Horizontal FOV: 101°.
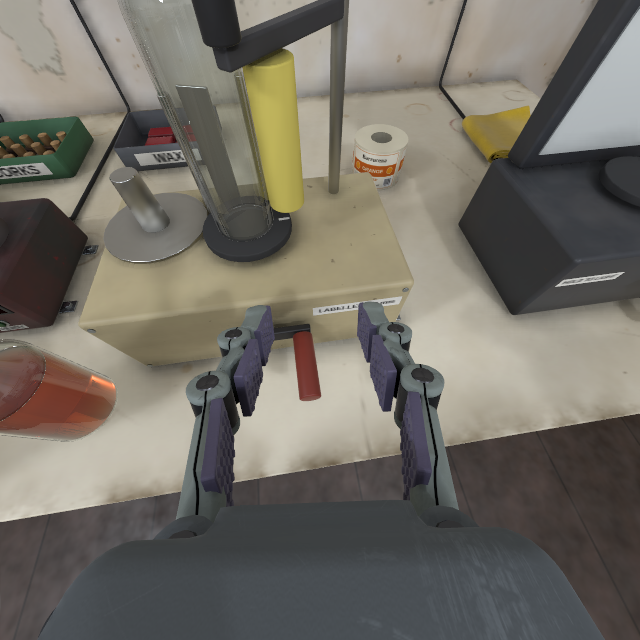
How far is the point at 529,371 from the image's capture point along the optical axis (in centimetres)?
34.6

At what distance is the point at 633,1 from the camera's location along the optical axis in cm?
23.3

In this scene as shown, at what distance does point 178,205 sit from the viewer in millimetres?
330

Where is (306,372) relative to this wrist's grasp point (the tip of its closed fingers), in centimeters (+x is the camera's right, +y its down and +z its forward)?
(-1.1, 4.3, 12.1)

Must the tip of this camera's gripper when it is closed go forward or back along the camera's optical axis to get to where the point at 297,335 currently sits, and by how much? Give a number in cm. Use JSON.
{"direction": "forward", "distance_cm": 14.3}

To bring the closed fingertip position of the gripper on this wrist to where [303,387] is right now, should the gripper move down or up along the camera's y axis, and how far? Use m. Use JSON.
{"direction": "down", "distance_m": 0.057}

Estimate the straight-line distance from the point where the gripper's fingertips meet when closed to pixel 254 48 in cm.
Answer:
18.2

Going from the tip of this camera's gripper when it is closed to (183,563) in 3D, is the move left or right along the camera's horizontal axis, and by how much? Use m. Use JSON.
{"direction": "left", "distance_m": 0.018}

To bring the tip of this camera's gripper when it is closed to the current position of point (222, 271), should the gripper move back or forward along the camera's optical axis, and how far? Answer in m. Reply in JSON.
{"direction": "forward", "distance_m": 0.142}

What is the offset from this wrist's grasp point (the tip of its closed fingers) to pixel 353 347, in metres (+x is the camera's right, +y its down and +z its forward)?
(0.049, 0.030, 0.226)

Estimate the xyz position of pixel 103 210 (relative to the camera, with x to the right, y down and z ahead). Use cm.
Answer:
(-42.6, -21.5, 51.6)

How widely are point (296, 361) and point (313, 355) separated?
1.9 centimetres

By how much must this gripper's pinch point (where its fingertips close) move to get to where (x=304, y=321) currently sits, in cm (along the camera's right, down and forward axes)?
(-1.6, -0.7, 16.7)

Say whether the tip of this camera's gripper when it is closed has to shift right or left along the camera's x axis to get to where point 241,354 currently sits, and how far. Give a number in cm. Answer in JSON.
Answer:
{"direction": "left", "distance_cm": 3.0}

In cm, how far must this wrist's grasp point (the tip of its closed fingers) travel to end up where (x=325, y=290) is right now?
13.4

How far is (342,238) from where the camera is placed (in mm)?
304

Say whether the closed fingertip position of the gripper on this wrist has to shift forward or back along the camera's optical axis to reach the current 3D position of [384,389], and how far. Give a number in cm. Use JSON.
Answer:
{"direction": "back", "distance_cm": 3.6}

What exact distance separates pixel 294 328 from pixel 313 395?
7.6 centimetres

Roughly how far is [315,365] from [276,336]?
0.183 feet

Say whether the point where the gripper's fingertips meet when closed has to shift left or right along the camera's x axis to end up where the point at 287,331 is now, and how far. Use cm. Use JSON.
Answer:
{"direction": "left", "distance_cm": 3.3}
